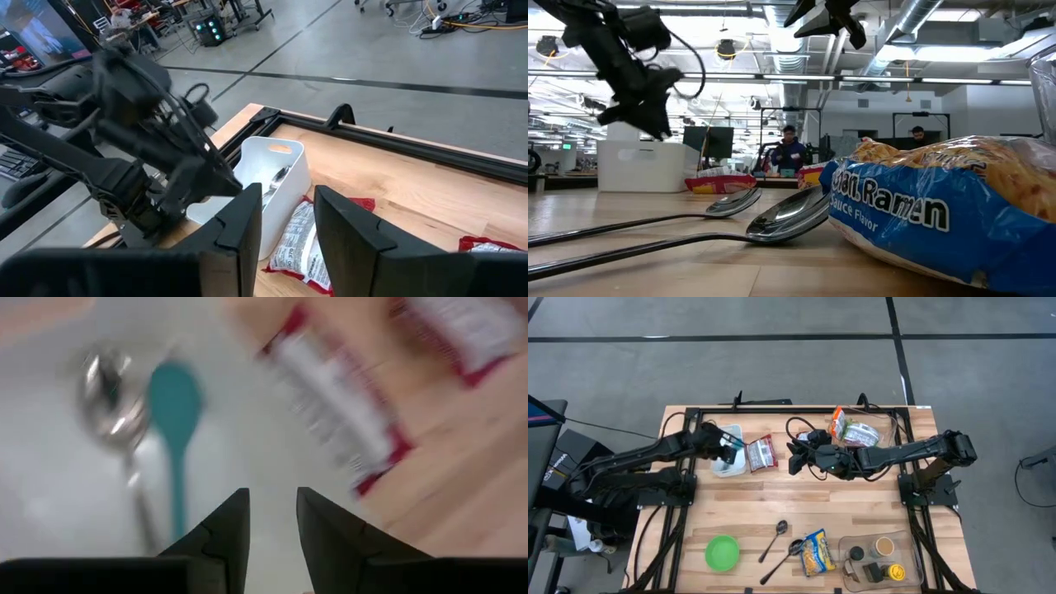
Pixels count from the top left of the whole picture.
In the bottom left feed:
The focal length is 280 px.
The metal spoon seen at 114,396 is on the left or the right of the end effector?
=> Left
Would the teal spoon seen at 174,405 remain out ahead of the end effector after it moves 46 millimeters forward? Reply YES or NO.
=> YES
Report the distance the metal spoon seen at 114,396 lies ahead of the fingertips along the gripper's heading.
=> 0.091 meters
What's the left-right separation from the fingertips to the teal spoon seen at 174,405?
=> 0.065 meters left
